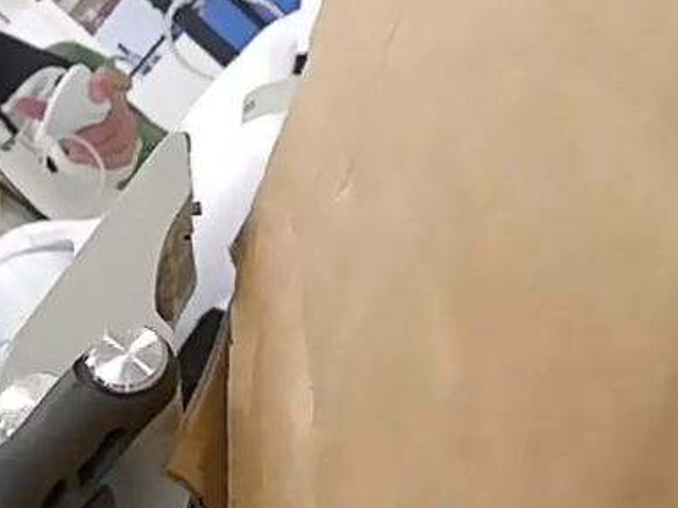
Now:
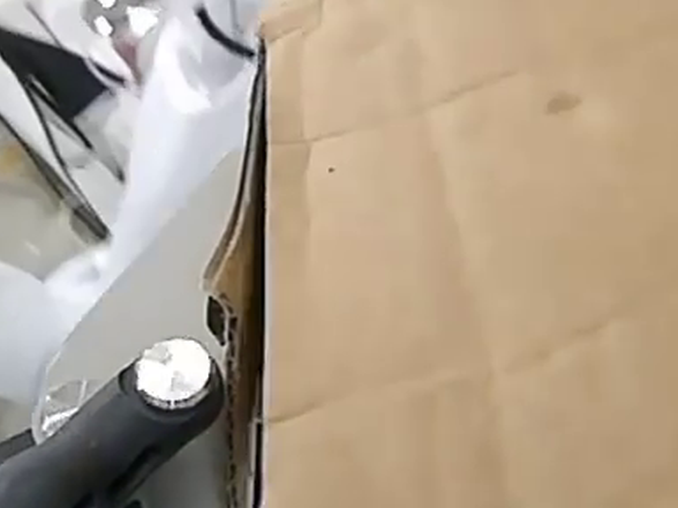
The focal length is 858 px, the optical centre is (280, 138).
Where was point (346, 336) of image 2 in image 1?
moved
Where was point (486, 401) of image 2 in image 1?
moved
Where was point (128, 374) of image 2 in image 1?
on the gripper
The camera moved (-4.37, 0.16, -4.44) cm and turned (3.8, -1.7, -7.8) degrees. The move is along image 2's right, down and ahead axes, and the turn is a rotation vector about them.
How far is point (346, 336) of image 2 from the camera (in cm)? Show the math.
Match in image 1: it moved, so can't triangulate
Depth by eye ≈ 6.8 cm
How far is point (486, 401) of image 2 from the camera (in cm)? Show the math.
Match in image 1: it moved, so can't triangulate
Depth by eye ≈ 6.1 cm
